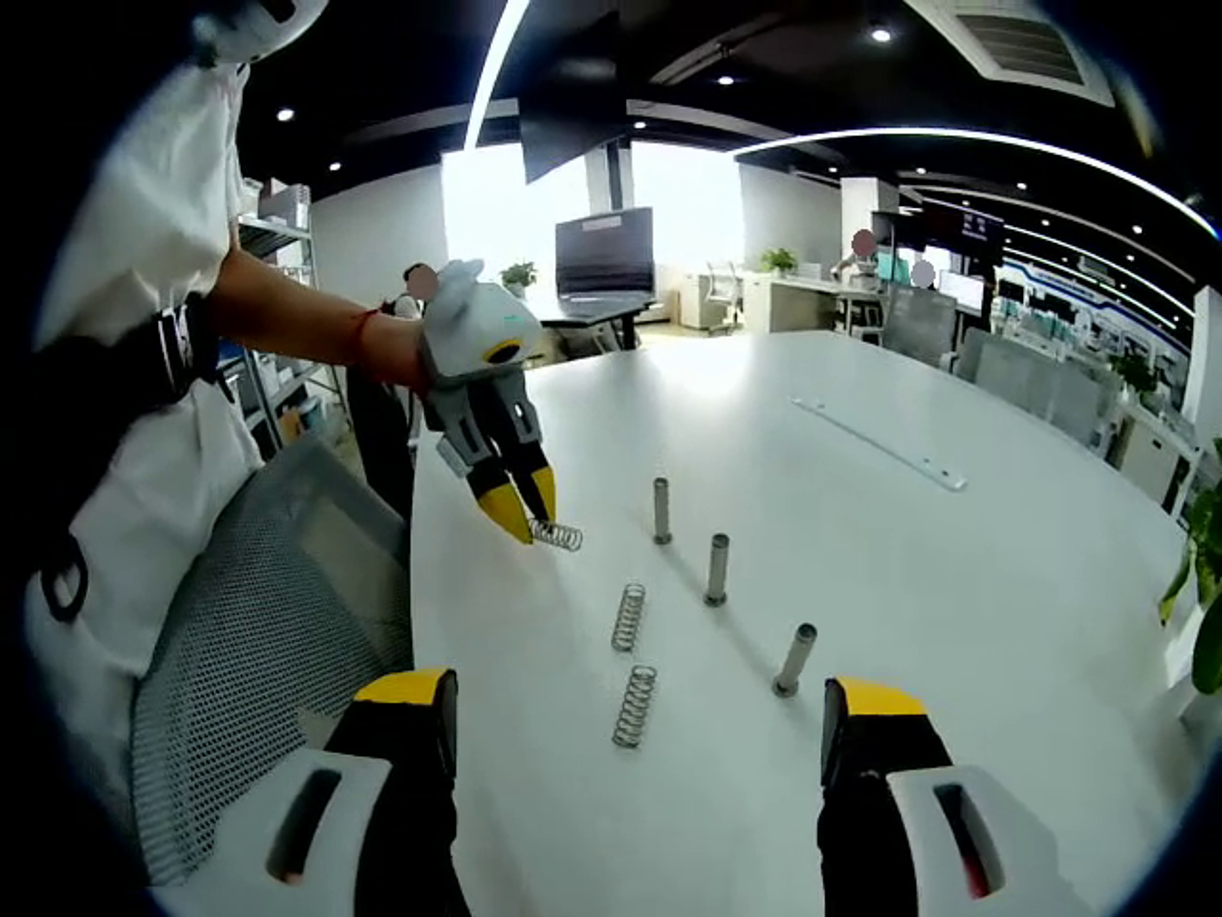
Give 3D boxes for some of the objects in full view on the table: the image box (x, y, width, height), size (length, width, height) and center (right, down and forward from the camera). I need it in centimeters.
metal cylindrical pin: [773, 623, 44, 74], [1.5, 0.7, 5.8], [10.5, 11.6, 19.2] cm
metal cylindrical pin: [705, 533, 24, 75], [1.2, 0.7, 5.8], [7.3, 8.0, 26.5] cm

